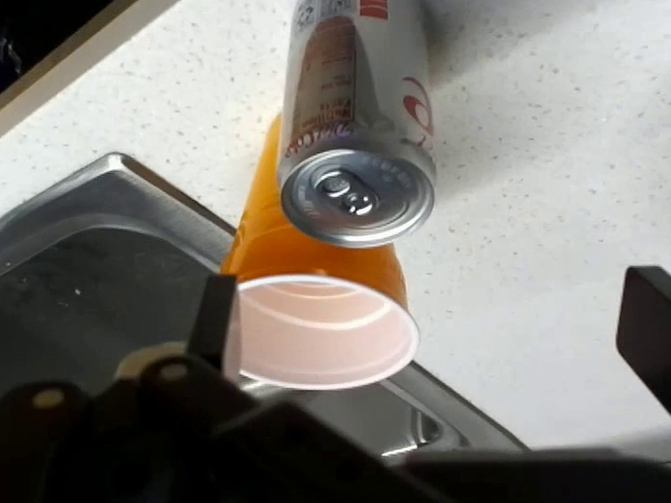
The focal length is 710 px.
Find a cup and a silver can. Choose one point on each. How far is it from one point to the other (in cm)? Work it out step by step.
Cup: at (326, 324), depth ≈ 33.6 cm
Silver can: at (356, 171), depth ≈ 23.9 cm
Gap in the image plane ≈ 6.5 cm
Depth gap = 33.6 - 23.9 = 9.7 cm
Total distance = √(gap in the image plane² + depth gap²) = √(6.5² + 9.7²) = 11.7 cm
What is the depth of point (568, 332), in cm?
50.4
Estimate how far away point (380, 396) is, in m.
0.582
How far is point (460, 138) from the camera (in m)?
0.369
